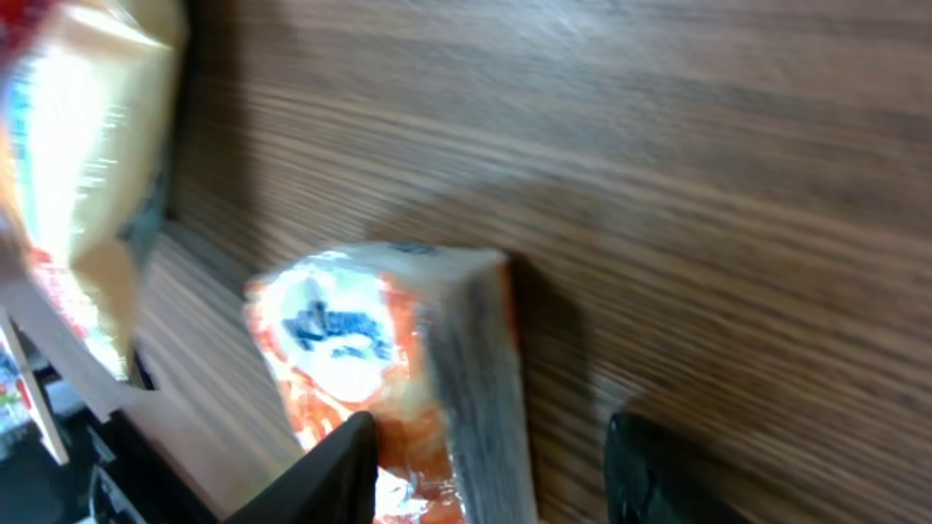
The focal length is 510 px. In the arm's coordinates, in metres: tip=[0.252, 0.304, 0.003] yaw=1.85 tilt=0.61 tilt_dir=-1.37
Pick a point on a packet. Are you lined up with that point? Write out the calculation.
Packet: at (380, 320)
Spot straight below the gripper: (490, 436)
Offset right in the image ≈ -0.015 m
Offset up in the image ≈ 0.025 m
Image right, in the arm's axes = (cos(yaw), sin(yaw)) = (cos(1.85), sin(1.85)) = (-0.276, 0.961)
Image up, in the arm's axes = (-sin(yaw), cos(yaw)) = (-0.961, -0.276)
Move = offset right × image right + offset up × image up = -0.015 × (-0.276, 0.961) + 0.025 × (-0.961, -0.276) = (-0.020, -0.021) m
New position = tip + move = (0.252, 0.304) + (-0.020, -0.021) = (0.232, 0.283) m
Distance to move = √((-0.020)² + (-0.021)²) = 0.029 m
Lined up (within 0.02 m)? 0.029 ≥ 0.02, so no
